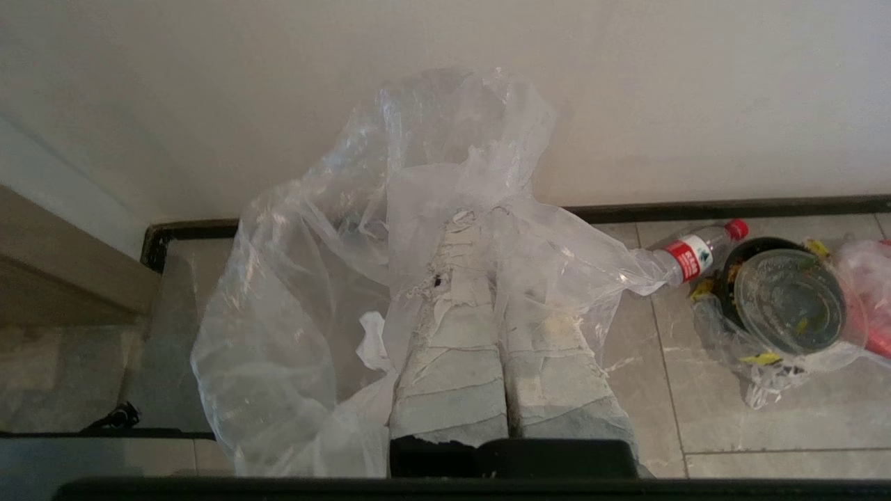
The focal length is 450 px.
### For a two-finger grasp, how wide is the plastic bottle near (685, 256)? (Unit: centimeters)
Close to 5.5 centimeters.

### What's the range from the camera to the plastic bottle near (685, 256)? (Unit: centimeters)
It's about 66.5 centimeters away.

